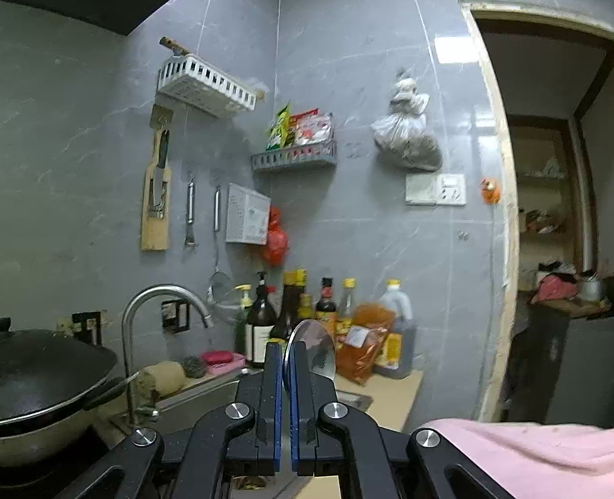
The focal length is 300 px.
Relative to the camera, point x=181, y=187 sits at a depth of 67.7 centimeters.
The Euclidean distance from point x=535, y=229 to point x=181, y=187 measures 206.0 centimeters.
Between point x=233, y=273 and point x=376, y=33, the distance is 95.3 centimeters.
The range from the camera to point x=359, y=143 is 86.7 centimeters.
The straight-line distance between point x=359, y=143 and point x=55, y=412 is 92.5 centimeters.
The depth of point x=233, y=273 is 84.5 centimeters.
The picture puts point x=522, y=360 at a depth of 125.2 centimeters.
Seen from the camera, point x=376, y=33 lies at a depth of 83.5 centimeters.
